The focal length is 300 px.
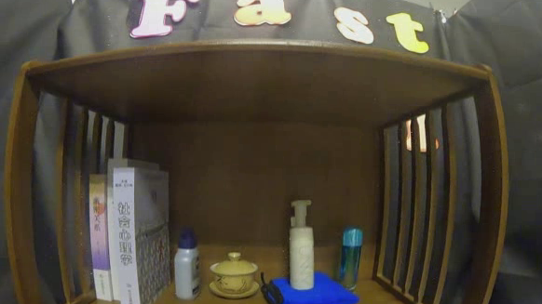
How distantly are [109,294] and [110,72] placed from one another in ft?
1.26

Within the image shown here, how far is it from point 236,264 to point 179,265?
0.10 m

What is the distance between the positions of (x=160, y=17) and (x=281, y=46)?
105.4 centimetres

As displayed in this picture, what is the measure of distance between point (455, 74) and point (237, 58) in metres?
0.25

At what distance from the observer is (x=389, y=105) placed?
17.87 inches

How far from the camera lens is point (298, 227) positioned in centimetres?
52.3

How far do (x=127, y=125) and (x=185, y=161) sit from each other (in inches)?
5.99

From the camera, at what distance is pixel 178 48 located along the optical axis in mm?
278

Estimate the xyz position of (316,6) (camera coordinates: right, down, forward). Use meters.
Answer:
(0.218, -0.750, 1.199)

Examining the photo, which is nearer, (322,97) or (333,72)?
(333,72)

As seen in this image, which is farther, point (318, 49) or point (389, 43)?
point (389, 43)

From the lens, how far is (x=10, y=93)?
738 mm

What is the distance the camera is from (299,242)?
0.51 meters

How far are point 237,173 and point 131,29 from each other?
2.985 ft

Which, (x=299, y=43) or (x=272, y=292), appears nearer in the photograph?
(x=299, y=43)

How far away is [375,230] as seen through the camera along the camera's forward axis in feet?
1.98

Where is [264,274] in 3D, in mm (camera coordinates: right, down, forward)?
(-9, 281, 566)

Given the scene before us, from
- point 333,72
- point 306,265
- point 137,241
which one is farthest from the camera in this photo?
point 306,265

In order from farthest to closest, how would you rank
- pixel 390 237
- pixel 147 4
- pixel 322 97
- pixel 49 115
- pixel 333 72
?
1. pixel 147 4
2. pixel 49 115
3. pixel 390 237
4. pixel 322 97
5. pixel 333 72

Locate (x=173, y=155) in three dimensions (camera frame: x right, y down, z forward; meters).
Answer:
(-0.197, 0.005, 0.601)

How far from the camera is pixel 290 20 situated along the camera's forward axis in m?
1.15

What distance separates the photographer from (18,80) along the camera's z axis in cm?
25.5

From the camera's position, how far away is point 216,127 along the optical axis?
0.62 metres
